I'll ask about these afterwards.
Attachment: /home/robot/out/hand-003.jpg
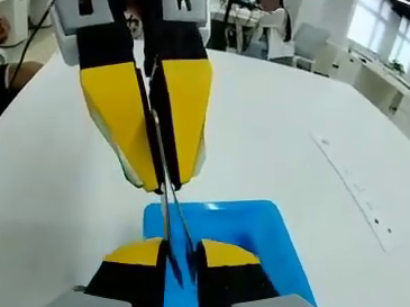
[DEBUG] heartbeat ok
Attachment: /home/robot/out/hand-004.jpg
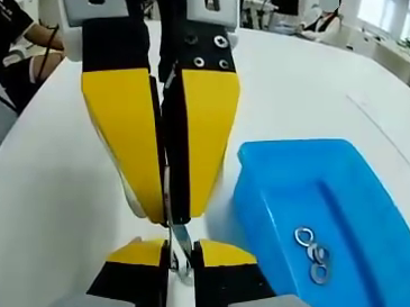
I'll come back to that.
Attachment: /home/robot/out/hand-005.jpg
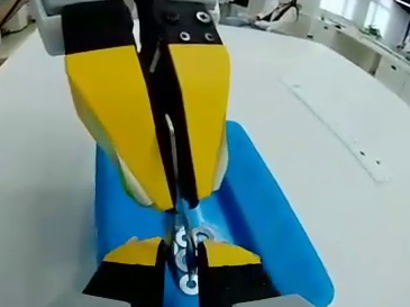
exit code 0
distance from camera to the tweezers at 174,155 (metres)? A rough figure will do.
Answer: approximately 0.07 m
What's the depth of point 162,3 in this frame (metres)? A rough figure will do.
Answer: approximately 0.07 m
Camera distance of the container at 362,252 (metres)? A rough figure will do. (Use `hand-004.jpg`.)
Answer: approximately 0.17 m
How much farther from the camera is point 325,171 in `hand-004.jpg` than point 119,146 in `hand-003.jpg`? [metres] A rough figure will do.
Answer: 0.14 m
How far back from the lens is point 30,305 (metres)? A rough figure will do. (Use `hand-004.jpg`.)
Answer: approximately 0.10 m
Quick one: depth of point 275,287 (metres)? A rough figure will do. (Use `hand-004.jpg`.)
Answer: approximately 0.12 m
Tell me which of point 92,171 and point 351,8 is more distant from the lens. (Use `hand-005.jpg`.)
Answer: point 351,8
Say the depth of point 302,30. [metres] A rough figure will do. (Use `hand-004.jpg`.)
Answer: approximately 1.91 m
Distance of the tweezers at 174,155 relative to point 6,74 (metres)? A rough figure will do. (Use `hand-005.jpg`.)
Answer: approximately 0.45 m
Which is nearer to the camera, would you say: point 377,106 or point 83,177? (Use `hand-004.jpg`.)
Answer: point 83,177
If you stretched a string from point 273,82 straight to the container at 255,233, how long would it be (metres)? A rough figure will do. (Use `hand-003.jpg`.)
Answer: approximately 0.53 m
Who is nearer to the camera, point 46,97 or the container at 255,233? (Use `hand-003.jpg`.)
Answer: the container at 255,233
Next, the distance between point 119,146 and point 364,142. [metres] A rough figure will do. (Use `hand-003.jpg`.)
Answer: approximately 0.62 m
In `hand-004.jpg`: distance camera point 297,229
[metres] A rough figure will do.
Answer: approximately 0.18 m
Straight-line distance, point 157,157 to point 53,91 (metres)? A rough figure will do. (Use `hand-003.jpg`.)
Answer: approximately 0.40 m
